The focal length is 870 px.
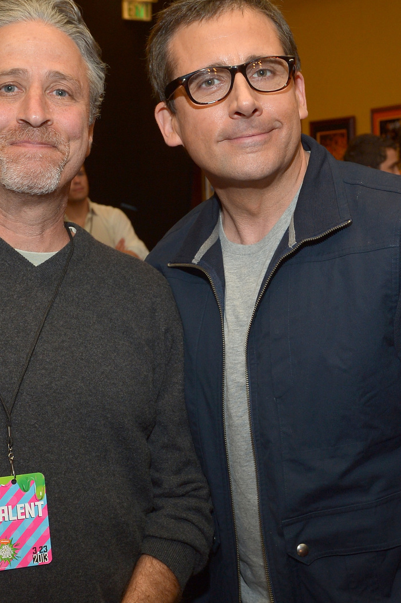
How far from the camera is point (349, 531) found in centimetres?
130

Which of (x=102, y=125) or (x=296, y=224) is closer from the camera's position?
(x=296, y=224)

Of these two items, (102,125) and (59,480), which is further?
(102,125)

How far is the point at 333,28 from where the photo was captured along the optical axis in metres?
7.27

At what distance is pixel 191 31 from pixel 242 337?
0.53 meters

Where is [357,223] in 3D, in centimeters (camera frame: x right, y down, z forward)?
(24, -12, 135)

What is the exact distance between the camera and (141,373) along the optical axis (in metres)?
1.43

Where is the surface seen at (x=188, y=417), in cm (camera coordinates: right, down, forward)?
(-2, 20, 150)

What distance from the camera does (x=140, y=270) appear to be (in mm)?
1567

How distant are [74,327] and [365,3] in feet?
20.2

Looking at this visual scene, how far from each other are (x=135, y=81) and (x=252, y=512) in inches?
321

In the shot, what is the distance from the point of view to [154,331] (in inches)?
58.5

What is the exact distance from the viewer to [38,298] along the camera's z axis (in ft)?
4.70

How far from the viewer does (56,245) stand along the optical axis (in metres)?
1.53

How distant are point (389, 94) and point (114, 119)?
3227 mm

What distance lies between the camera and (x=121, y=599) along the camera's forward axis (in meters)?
1.37

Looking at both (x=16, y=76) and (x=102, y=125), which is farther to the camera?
(x=102, y=125)

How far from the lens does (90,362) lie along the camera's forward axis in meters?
1.40

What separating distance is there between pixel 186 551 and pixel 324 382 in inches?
14.1

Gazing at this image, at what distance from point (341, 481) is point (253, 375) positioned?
0.21 metres

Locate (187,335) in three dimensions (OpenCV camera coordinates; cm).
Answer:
(-2, 6, 152)
